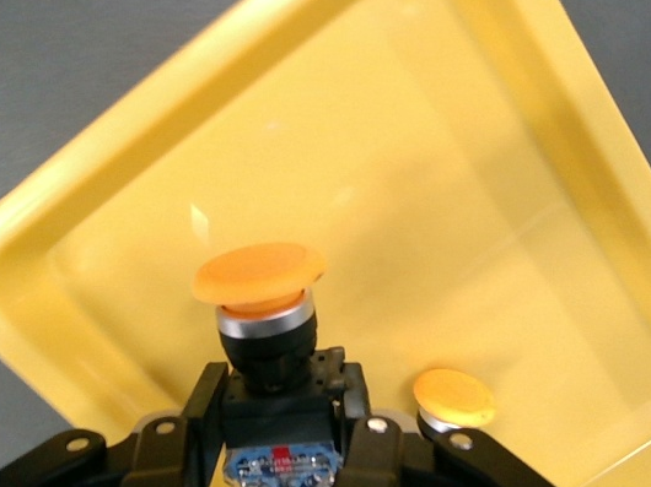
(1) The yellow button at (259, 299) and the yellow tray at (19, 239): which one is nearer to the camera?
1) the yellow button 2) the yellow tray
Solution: 1) the yellow button
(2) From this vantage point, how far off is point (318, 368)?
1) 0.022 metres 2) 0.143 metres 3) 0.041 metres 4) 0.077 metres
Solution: 2) 0.143 metres
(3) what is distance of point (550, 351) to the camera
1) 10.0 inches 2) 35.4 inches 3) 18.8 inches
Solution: 1) 10.0 inches
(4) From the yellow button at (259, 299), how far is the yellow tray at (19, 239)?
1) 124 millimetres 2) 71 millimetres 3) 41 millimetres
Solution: 1) 124 millimetres
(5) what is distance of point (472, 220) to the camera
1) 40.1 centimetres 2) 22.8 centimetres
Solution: 2) 22.8 centimetres
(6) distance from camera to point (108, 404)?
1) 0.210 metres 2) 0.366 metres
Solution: 1) 0.210 metres
